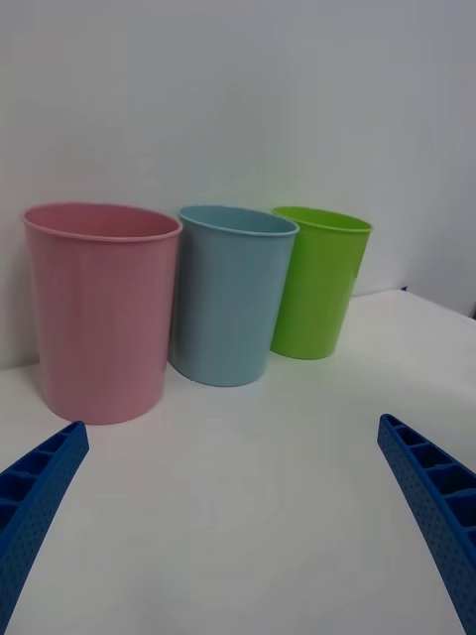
<question>How far into the scene is the pink bin at (98, 308), counting from the camera? (Unit: mm) Roughly is fine.</question>
<answer>392</answer>
<question>farther from camera: the light blue bin at (231, 292) than the green bin at (318, 284)? Answer yes or no.</question>
<answer>no</answer>
<question>Check the photo: how much farther is pixel (130, 532) than pixel (219, 617)? (Unit: mm) Roughly is fine.</question>
<answer>54</answer>
<question>Can you estimate how far the pink bin at (98, 308) is from the green bin at (318, 284)? (Unit: mm) Roughly is fine.</question>
<answer>346</answer>
<question>How much larger is the depth of pixel (166, 35) than that of pixel (29, 56)? (Unit: mm) Roughly is fine.</question>
<answer>63</answer>
<question>What is the depth value of pixel (402, 236)? (Unit: mm) Roughly is fine.</question>
<answer>964</answer>
